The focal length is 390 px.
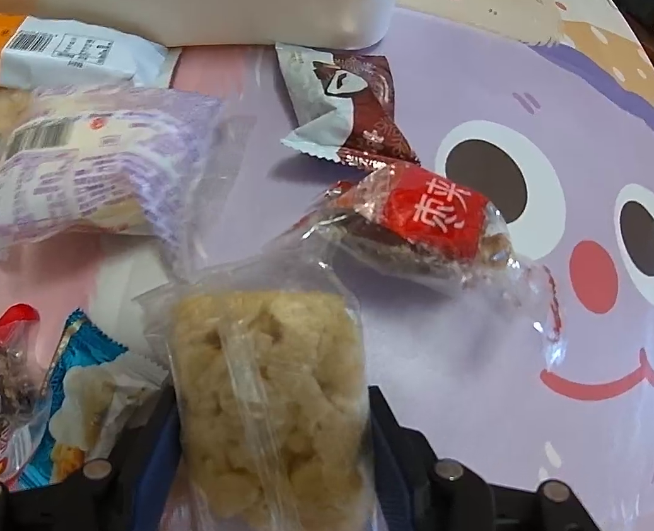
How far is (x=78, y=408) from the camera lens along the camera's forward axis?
0.317 feet

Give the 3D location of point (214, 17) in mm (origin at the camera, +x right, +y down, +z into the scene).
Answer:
(-46, -113, 142)

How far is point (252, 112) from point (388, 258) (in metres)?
0.096

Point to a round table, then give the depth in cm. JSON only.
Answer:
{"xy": [490, 69], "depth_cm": 17.2}

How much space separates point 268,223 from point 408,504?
10.4cm

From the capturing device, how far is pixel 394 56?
0.554 feet

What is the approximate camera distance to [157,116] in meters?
0.110

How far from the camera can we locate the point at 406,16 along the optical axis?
0.180 m

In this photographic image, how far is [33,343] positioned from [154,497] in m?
0.099

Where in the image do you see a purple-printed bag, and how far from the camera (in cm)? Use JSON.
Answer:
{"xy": [99, 170], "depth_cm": 9.7}

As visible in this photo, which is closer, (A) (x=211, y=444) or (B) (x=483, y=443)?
(A) (x=211, y=444)

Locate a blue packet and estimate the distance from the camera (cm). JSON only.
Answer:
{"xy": [80, 409], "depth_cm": 9.7}

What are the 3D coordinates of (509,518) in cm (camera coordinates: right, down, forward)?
(4.2, 5.3, 6.4)

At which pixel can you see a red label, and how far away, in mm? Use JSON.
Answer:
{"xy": [428, 226], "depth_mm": 97}

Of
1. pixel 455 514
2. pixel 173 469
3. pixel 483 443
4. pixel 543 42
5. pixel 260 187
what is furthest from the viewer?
pixel 543 42

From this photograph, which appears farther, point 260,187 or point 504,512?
point 260,187

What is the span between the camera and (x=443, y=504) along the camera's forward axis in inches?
2.71

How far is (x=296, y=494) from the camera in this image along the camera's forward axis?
9.1 centimetres

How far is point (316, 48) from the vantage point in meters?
0.162

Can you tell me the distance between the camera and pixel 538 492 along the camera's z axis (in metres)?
0.067

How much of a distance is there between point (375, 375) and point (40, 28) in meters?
0.207
